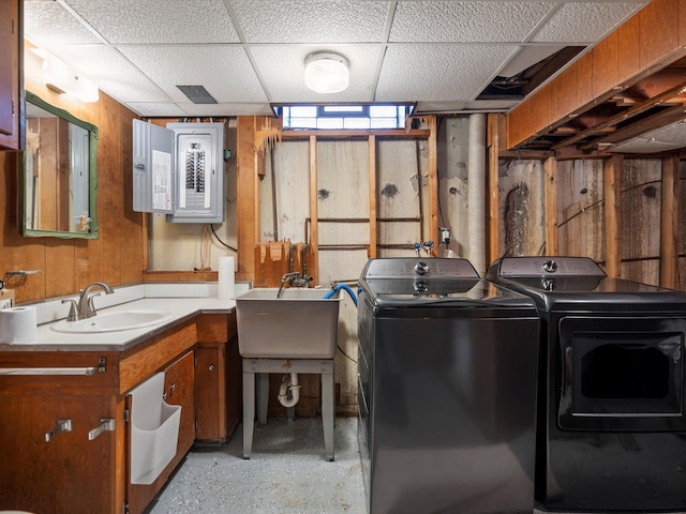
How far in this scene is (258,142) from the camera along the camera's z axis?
9.02 ft

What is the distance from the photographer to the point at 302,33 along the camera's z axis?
1.75 meters

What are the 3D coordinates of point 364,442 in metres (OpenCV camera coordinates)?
(0.11, 0.96, 1.87)

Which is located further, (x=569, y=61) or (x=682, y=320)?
(x=569, y=61)

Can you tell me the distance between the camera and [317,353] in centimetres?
218

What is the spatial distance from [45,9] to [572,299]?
2.63m

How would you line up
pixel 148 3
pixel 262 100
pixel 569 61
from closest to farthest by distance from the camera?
pixel 148 3 → pixel 569 61 → pixel 262 100

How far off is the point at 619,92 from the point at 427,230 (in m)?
1.39

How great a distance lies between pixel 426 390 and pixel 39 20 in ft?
7.82

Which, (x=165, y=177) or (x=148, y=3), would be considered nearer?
(x=148, y=3)

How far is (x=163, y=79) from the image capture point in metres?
2.20

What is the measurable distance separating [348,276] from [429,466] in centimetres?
151

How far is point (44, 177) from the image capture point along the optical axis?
1.87 metres

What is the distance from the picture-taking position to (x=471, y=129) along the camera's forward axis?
8.86 feet

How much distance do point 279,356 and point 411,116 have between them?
1.94 m

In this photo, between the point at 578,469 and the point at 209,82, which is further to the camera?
the point at 209,82

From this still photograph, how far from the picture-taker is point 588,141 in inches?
100.0

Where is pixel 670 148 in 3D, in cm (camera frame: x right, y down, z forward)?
(227, -75, 252)

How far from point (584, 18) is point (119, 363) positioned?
8.14ft

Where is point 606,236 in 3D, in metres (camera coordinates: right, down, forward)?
(1.97, -0.16, 2.73)

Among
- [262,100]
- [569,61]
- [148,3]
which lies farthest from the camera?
[262,100]

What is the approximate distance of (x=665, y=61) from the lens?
1.46 meters

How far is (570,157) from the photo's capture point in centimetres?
269
